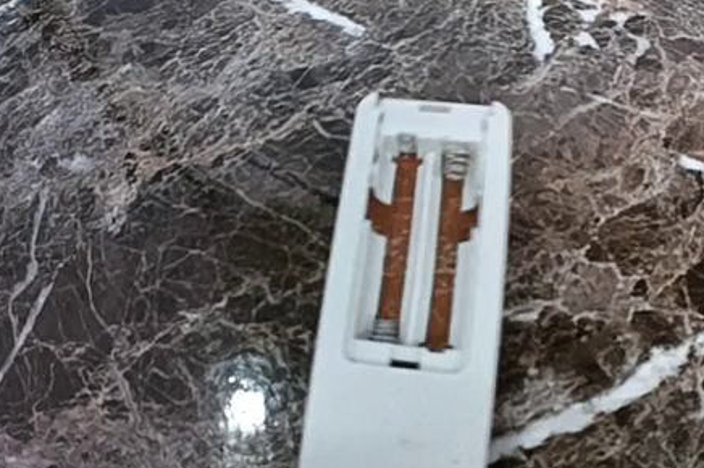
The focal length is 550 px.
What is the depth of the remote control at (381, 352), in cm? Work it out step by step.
Real size ≈ 3.5 cm
Opposite edges: (315, 344), (496, 368)
Size in the image = √((496 - 315)² + (368 - 344)²) = 183 px
Depth = focal length · real size / size in the image = 550 · 3.5 / 183 = 10.5 cm
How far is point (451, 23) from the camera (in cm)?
15.9
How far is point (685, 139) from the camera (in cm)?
13.6
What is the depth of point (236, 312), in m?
0.134
